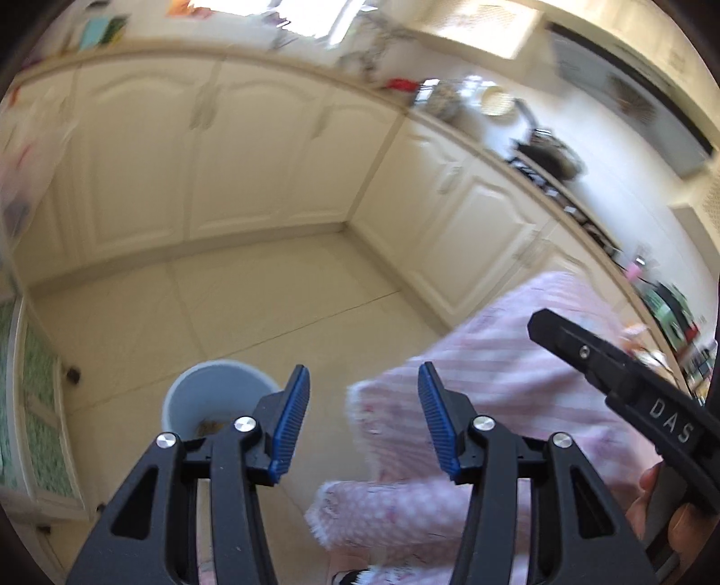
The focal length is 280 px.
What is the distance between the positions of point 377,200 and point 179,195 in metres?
0.91

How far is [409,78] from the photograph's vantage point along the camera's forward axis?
4.821 feet

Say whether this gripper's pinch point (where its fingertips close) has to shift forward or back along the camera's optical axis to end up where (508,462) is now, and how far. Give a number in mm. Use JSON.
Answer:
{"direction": "back", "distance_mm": 71}

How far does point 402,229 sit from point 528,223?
1.925 feet

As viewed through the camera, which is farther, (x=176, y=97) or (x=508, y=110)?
(x=508, y=110)

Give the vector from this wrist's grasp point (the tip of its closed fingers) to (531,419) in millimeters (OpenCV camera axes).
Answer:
(164, 80, 85)

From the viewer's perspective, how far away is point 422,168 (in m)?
1.10

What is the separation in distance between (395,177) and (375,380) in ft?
3.50

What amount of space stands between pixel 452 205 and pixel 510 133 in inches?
29.73

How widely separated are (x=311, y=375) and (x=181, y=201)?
2.440ft

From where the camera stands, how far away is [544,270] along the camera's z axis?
0.87 meters

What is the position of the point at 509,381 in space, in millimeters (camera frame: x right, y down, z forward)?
(147, 80, 243)

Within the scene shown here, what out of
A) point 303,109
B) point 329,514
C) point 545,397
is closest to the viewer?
point 545,397

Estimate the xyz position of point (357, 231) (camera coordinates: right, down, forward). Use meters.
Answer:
(-0.027, -0.372, 1.457)

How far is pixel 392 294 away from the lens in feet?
4.47

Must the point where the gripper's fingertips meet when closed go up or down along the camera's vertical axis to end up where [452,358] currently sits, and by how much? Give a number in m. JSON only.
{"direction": "down", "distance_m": 0.035}

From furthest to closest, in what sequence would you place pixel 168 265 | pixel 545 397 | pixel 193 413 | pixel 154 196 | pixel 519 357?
pixel 168 265
pixel 154 196
pixel 193 413
pixel 519 357
pixel 545 397

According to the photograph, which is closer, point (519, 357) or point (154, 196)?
point (519, 357)

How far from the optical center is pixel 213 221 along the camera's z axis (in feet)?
3.00

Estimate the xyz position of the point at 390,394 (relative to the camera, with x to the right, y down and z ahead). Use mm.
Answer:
(41, 139, 396)

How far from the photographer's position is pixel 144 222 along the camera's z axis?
2.269 feet

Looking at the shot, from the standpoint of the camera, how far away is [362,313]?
1.17m

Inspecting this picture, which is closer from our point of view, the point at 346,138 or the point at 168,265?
the point at 168,265

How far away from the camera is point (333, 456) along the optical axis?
0.70m

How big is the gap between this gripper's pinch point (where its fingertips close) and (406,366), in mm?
265

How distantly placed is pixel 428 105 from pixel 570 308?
1.51 m

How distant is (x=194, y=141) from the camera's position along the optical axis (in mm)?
624
